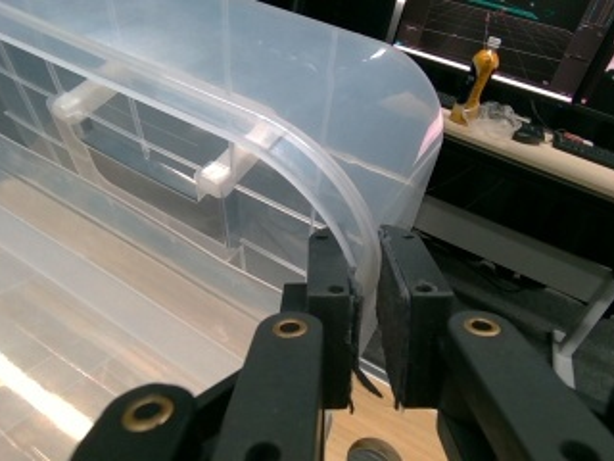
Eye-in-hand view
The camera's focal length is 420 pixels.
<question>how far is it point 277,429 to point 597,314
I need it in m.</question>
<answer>approx. 1.66 m</answer>
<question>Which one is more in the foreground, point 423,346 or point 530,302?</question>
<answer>point 423,346</answer>
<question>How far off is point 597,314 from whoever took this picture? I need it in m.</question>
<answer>approx. 1.36 m</answer>
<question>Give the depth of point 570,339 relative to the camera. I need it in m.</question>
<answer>approx. 1.45 m</answer>
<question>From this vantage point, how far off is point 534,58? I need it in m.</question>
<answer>approx. 1.22 m</answer>
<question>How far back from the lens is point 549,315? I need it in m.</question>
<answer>approx. 1.69 m</answer>
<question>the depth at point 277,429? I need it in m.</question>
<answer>approx. 0.05 m</answer>
